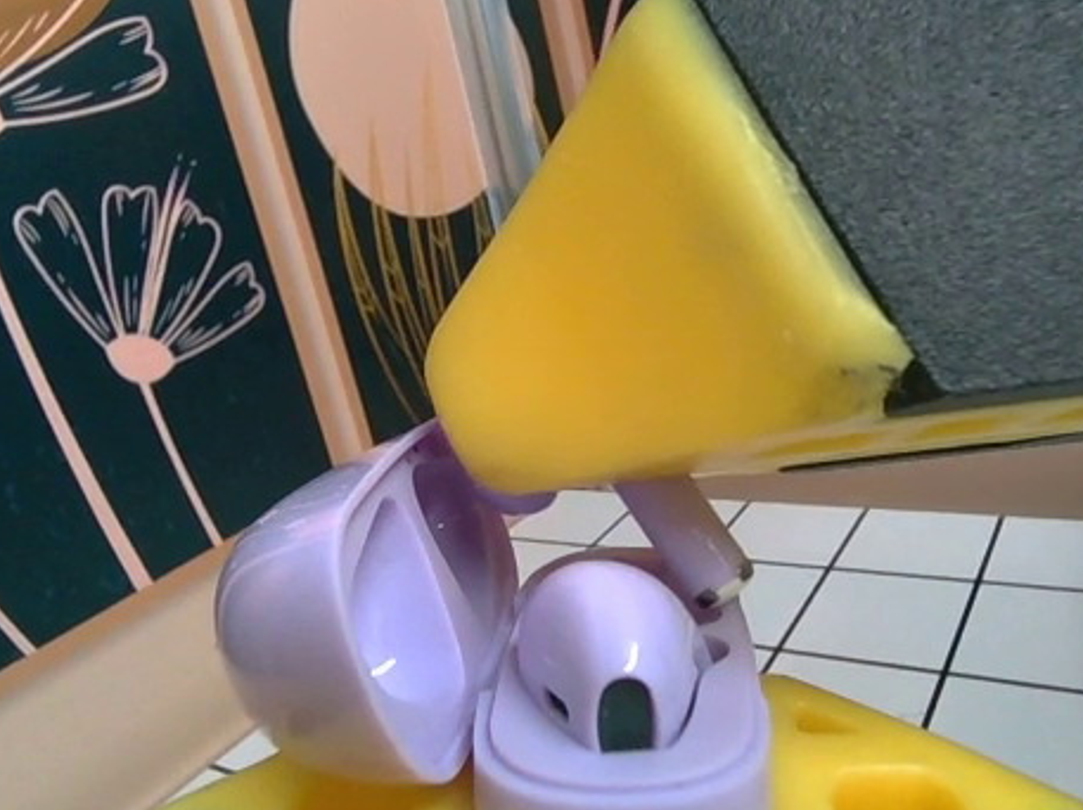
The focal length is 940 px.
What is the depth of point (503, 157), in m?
0.857
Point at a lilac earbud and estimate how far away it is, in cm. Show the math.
Location: (610, 647)
Endpoints: (522, 612), (692, 697)
Size in pixels = sqrt((692 - 522)^2 + (697 - 612)^2) = 190 px
Physical size: about 1.5 cm
Depth = focal length * physical size / size in pixels = 940 * 1.5 / 190 = 7.4 cm
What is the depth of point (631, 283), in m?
0.070
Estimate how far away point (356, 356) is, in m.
0.730
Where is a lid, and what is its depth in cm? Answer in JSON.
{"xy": [363, 612], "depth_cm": 7.2}
